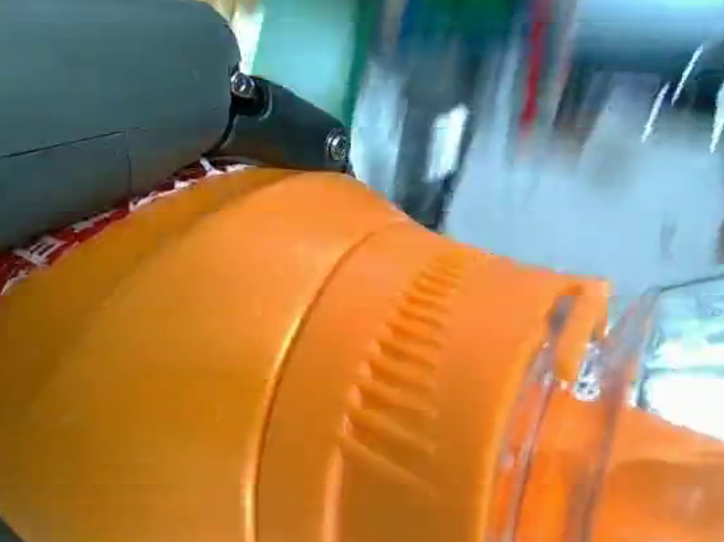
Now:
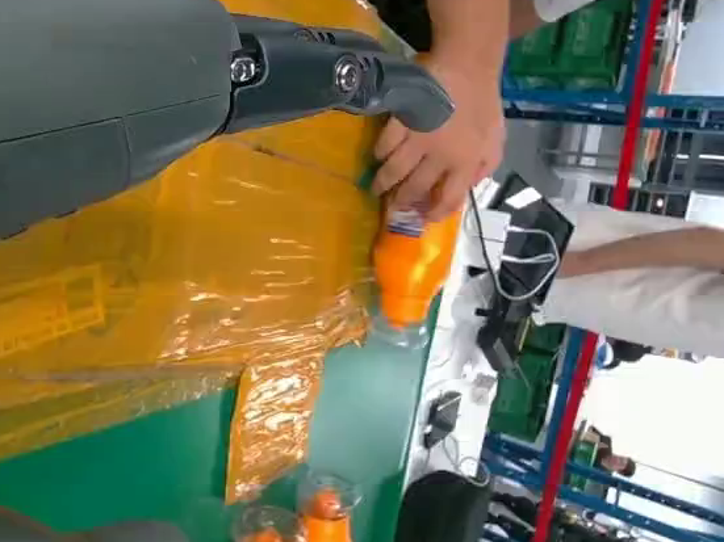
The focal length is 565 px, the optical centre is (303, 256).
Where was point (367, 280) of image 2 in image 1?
hidden
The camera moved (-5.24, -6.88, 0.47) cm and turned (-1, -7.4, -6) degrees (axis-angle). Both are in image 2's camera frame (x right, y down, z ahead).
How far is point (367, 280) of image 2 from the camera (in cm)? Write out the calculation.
Same point in image 1: hidden, so can't triangulate
Depth ≈ 62.4 cm
